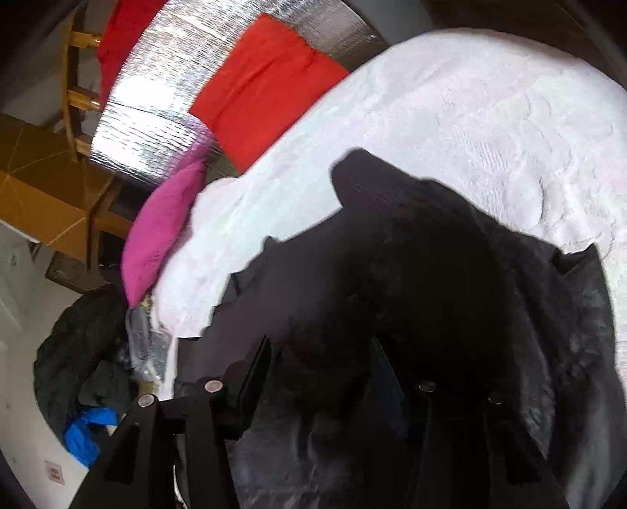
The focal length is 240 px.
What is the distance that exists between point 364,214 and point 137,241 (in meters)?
0.63

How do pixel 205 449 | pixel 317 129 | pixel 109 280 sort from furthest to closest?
pixel 109 280 > pixel 317 129 > pixel 205 449

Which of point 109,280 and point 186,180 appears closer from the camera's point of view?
point 186,180

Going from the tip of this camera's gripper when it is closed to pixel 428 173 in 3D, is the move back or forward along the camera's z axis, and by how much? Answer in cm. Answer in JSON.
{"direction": "forward", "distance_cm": 3.4}

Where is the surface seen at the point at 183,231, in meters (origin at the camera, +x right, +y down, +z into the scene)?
(-0.309, -0.101, 0.497)

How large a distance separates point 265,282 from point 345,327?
0.346 ft

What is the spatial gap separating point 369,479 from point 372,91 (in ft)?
1.34

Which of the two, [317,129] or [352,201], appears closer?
[352,201]

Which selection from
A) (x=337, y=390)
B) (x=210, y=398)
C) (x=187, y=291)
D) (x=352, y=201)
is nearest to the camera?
(x=210, y=398)

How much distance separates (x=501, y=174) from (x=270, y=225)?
0.27 m

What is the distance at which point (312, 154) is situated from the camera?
30.5 centimetres

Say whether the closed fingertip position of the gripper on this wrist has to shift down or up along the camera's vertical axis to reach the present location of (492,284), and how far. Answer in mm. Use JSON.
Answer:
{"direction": "up", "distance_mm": 33}

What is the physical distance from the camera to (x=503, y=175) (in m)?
0.12

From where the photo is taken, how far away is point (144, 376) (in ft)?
1.89

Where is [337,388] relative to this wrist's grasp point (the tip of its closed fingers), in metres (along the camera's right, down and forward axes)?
(0.010, 0.025, -0.007)

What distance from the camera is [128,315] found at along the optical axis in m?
0.61

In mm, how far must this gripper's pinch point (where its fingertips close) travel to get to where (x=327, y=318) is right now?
19

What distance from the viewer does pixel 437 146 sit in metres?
0.16

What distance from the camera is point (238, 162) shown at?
560mm

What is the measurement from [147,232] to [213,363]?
0.45 metres

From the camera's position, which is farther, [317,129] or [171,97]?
[171,97]

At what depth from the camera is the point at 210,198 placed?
0.51 m

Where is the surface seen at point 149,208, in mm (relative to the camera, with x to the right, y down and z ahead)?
(-452, -180, 523)

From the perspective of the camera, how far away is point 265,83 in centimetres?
44.5

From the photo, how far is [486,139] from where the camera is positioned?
12.7 cm

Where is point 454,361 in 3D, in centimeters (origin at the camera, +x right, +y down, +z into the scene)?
(5.9, 3.7, 8.7)

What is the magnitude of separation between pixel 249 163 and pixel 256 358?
55.5 centimetres
